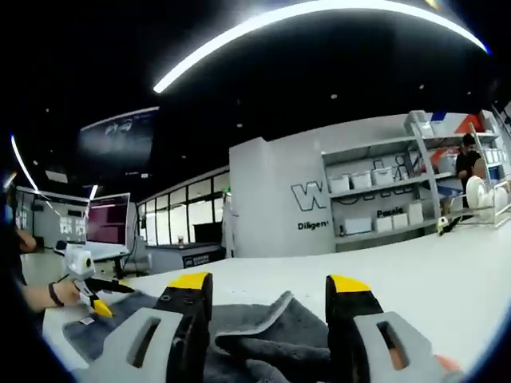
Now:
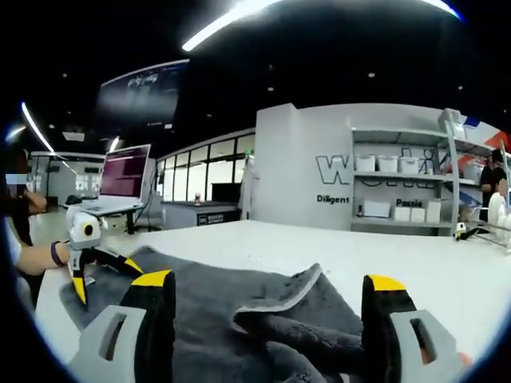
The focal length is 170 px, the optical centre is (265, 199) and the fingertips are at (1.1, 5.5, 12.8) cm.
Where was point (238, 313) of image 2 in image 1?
[217, 338]
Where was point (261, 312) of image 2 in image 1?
[235, 335]
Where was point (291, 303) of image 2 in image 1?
[264, 326]
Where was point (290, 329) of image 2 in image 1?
[262, 348]
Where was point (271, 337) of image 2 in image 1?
[248, 355]
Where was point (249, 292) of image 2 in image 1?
[232, 322]
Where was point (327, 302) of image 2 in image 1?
[302, 323]
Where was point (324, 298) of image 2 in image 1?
[299, 319]
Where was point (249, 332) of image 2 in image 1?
[231, 353]
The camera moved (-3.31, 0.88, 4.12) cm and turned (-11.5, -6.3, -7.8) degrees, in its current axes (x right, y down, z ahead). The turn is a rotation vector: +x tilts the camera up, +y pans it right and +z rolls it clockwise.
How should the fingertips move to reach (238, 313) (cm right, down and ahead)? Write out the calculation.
Same point in image 1: (217, 338)
Lens distortion: too large to triangulate
Depth by eye ≈ 14.9 cm
Right of the camera ≈ -2.9 cm
Down from the camera ≈ 12.1 cm
From the fingertips = (right, down, depth) − fingertips = (-2.9, 12.1, 14.9) − (1.1, 5.5, 12.8) = (-4.0, 6.6, 2.1) cm
If I closed now, would that point be between the fingertips? no
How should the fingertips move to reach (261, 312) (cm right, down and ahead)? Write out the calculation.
Same point in image 1: (235, 335)
Lens distortion: too large to triangulate
Depth by eye ≈ 15.2 cm
Right of the camera ≈ -0.4 cm
Down from the camera ≈ 12.0 cm
From the fingertips = (right, down, depth) − fingertips = (-0.4, 12.0, 15.2) − (1.1, 5.5, 12.8) = (-1.5, 6.5, 2.4) cm
If I closed now, would that point be between the fingertips? no
